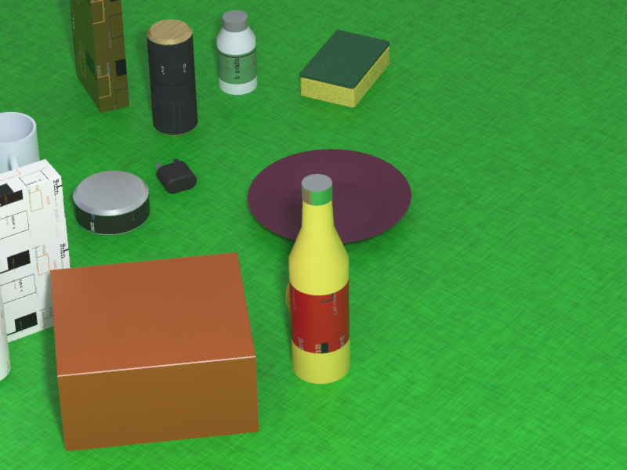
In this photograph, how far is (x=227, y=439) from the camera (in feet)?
7.645

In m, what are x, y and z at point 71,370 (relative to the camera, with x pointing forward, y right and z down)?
(2.269, -0.235, 0.131)

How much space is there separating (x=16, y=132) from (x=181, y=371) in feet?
1.694

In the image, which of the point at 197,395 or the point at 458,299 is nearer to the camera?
the point at 197,395

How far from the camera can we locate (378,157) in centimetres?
272.5

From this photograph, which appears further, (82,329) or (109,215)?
(109,215)

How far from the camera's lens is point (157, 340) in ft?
7.557

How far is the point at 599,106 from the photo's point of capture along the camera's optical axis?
280.2cm

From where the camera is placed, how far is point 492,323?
8.105 feet

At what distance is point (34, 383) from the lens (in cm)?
240.7

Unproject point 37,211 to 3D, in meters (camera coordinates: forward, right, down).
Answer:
(2.390, -0.282, -0.024)

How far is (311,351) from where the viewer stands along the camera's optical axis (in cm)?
237.3

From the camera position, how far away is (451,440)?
2.323 m

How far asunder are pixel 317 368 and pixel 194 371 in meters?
0.158

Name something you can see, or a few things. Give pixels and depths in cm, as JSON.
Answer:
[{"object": "charger", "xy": [175, 176], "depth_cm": 266.4}, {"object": "bottle", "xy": [237, 55], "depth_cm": 280.4}]

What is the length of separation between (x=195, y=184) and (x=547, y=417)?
552mm

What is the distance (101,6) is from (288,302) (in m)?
0.489

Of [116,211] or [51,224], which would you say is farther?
[116,211]
